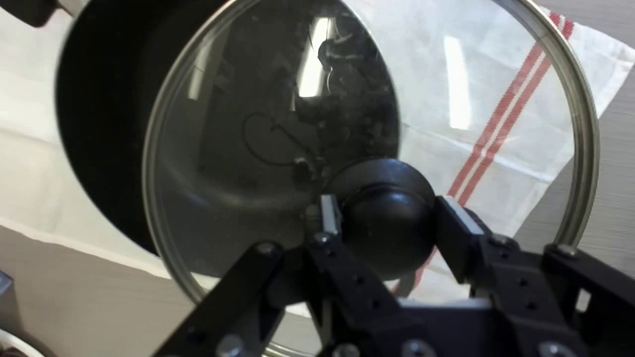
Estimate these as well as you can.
In camera coordinates, the spot at (392, 264) has a depth of 6.1 in.
From the lens, the spot at (64, 230) is about 17.7 in away.
From the viewpoint of this photo, the spot at (109, 303) is 19.3 in away.
In the real scene, the spot at (392, 264) and the spot at (207, 340) are separated by 3.6 in, point to point.
Of the spot at (207, 340) and the spot at (79, 229), the lower depth value goes to the spot at (207, 340).
By my estimate, the spot at (376, 194) is 6.0 in from the camera.
From the lens, the spot at (312, 54) is about 7.4 in away.
